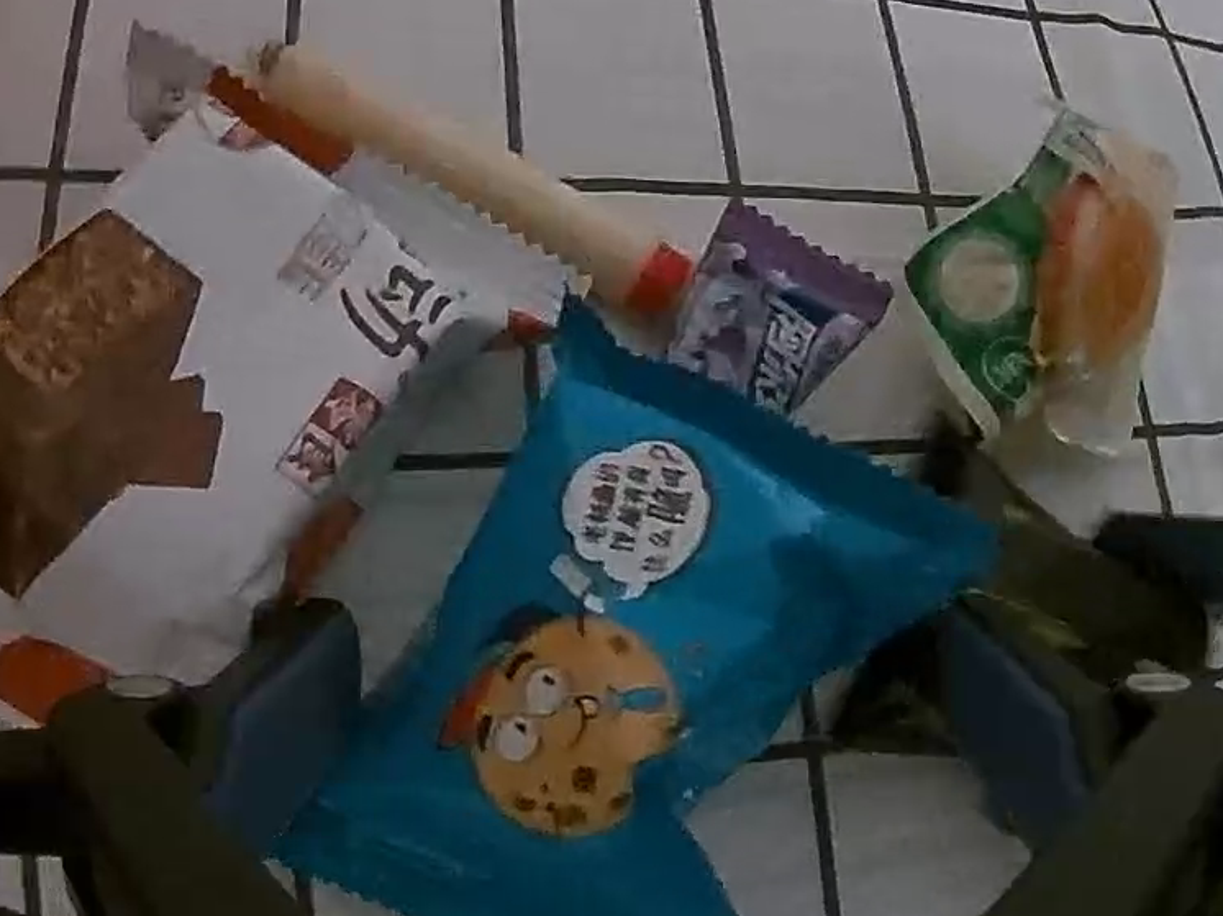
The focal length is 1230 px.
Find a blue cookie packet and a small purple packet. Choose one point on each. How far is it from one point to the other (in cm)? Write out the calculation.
Blue cookie packet: at (676, 556), depth ~ 13.7 cm
Small purple packet: at (776, 312), depth ~ 18.0 cm
Offset in the image plane ~ 3.2 cm
Depth offset = 18.0 - 13.7 = 4.3 cm
Distance = sqrt(offset in the image plane**2 + depth offset**2) = sqrt(3.2**2 + 4.3**2) = 5.4 cm
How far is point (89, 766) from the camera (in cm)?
7.9
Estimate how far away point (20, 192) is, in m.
0.17
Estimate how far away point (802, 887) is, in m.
0.17
